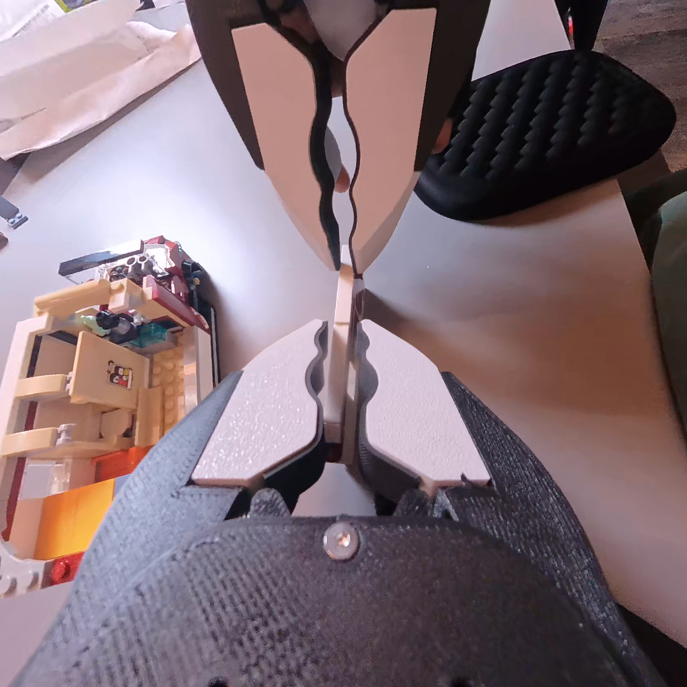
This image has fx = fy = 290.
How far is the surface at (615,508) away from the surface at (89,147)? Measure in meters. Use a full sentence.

The surface at (615,508) and the surface at (89,147) sit about 0.532 meters from each other.

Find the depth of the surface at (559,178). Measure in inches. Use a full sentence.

The surface at (559,178) sits 7.6 inches from the camera.

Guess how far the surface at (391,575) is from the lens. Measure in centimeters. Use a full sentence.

Relative to the camera, the surface at (391,575) sits at a depth of 4.6 centimeters.

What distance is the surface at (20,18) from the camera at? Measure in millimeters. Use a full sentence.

Along the camera's viewing axis, the surface at (20,18) is 269 millimeters out.

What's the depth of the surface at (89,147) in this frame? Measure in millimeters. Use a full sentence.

The distance from the camera to the surface at (89,147) is 317 millimeters.

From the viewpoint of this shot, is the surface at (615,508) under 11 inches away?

yep

